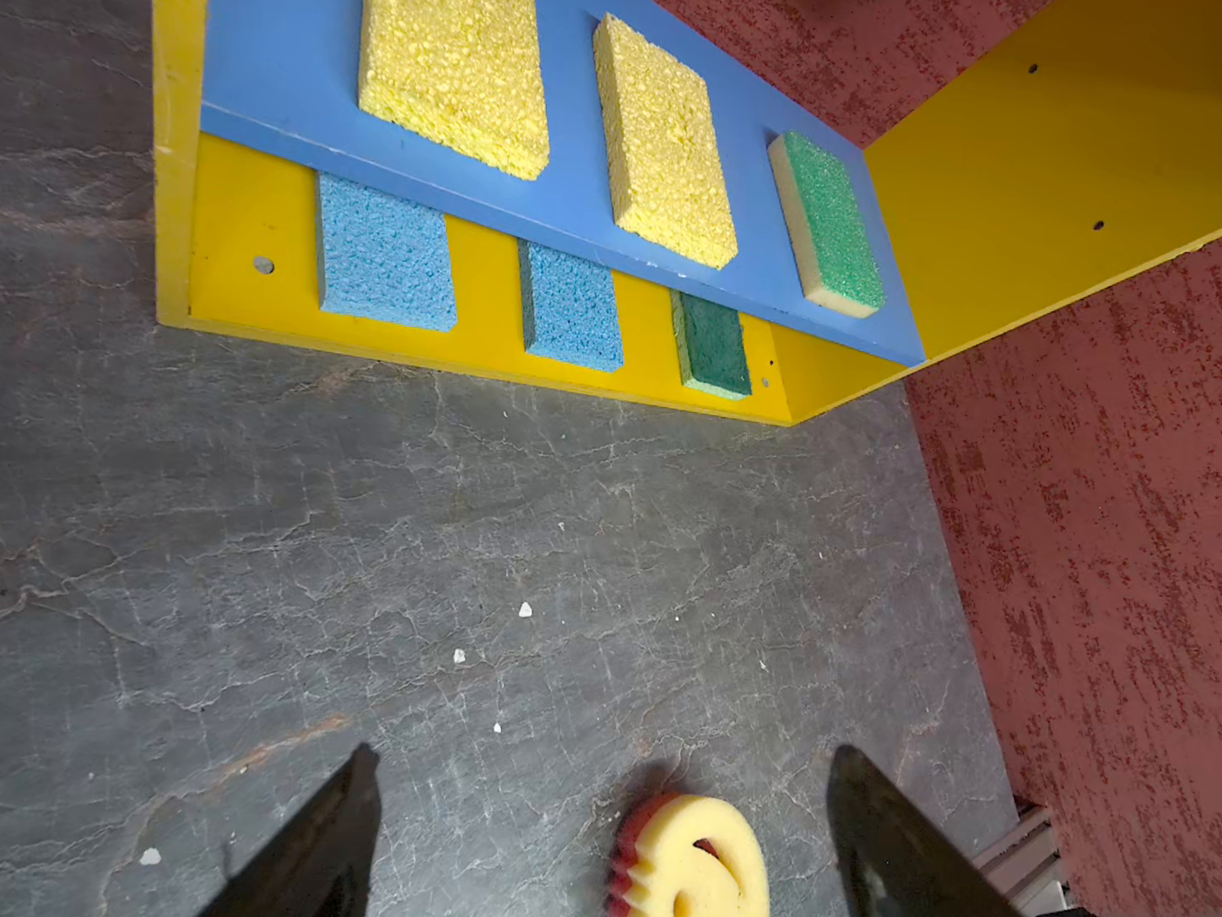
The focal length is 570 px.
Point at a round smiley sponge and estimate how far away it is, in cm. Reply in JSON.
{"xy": [686, 870], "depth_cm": 32.3}
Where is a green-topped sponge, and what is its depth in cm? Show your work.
Location: (809, 173)
Edge pixels: (799, 133), (850, 315)
Size in pixels = √((850 − 799)² + (315 − 133)²) = 189 px
True size ≈ 12.4 cm
Distance from the camera = focal length × true size ÷ size in pixels = 570 × 12.4 ÷ 189 = 37.4 cm
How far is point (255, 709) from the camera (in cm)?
25.9
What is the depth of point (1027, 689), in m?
0.687
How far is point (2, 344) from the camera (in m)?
0.245
